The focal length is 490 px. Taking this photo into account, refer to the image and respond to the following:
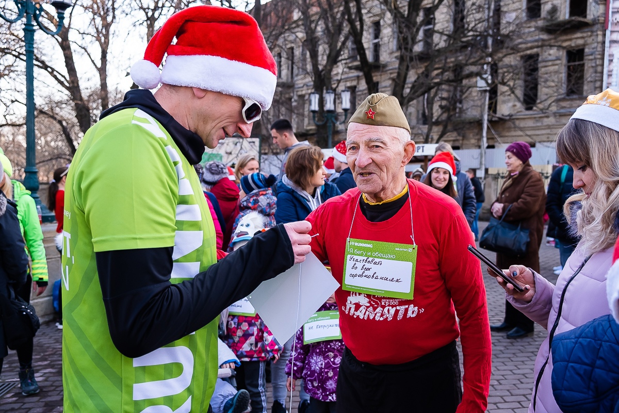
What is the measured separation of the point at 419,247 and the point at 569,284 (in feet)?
1.89

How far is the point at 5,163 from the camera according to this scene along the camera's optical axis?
13.8ft

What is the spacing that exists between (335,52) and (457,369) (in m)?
16.1

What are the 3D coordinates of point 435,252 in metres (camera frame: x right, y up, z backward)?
(0.53, -0.19, -2.05)

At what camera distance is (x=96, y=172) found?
117cm

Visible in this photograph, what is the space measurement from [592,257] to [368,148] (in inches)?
38.7

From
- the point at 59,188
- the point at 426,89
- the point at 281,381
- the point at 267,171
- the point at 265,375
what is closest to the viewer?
the point at 281,381

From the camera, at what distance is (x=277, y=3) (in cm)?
1547

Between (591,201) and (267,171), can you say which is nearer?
(591,201)

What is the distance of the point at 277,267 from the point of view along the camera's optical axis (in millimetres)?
1419

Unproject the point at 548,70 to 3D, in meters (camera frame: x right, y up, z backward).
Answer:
(11.17, 6.36, -22.75)

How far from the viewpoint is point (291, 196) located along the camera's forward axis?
169 inches

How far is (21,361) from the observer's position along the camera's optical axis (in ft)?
14.6

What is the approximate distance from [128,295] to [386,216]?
129 cm

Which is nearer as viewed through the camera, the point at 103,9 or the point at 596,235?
the point at 596,235

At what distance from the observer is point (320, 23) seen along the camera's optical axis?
825 inches

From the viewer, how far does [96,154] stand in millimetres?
1206

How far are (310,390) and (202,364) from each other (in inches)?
74.1

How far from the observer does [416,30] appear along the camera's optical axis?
1539cm

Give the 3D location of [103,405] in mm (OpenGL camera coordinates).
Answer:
(-559, -539, -1318)

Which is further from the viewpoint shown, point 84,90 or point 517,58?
point 517,58

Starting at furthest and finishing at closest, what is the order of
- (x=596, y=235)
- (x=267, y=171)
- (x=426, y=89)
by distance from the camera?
(x=267, y=171) → (x=426, y=89) → (x=596, y=235)

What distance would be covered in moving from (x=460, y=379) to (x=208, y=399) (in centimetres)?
125
